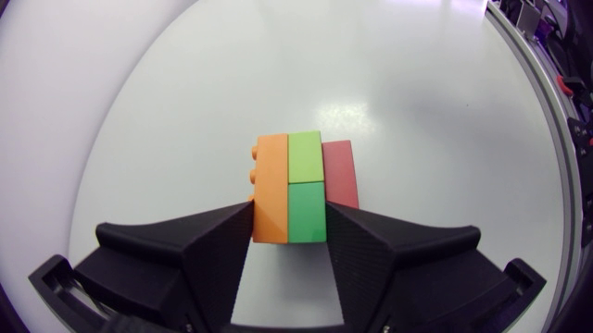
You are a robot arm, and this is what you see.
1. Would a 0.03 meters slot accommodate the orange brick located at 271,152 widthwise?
Yes
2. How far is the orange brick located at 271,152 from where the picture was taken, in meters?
0.114 meters
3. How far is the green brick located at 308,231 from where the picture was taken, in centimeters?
9.4 centimeters
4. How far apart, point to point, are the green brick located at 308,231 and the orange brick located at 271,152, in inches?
1.8 inches
